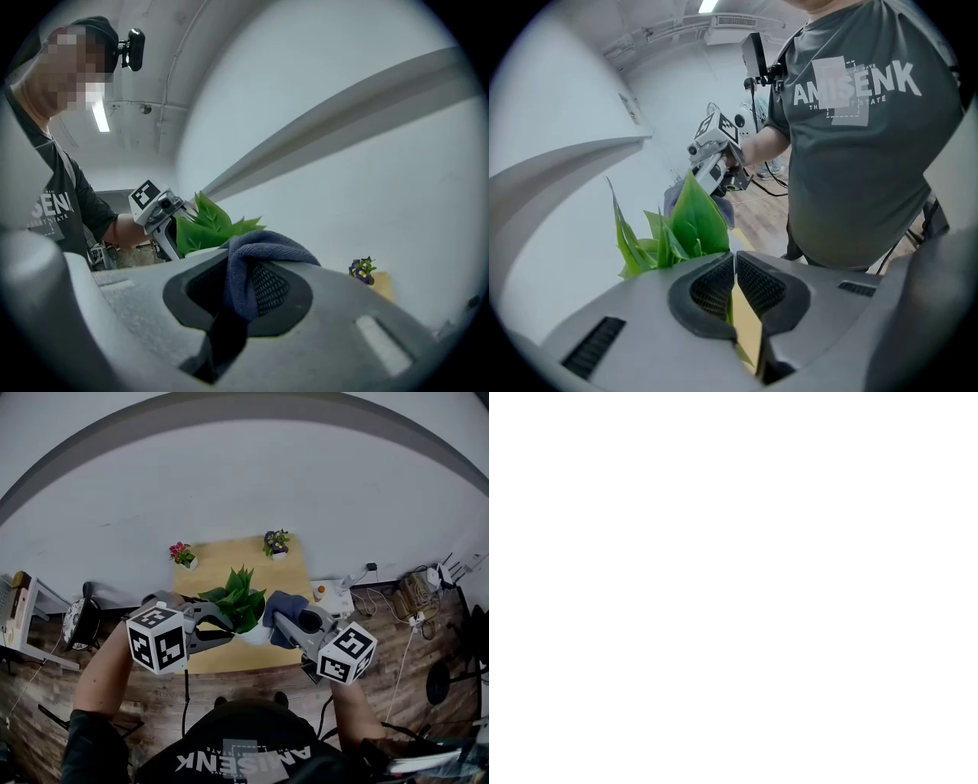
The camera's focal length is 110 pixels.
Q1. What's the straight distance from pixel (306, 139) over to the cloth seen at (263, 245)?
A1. 620 mm

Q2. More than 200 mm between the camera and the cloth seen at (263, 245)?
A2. no

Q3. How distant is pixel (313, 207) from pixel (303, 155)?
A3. 268 mm

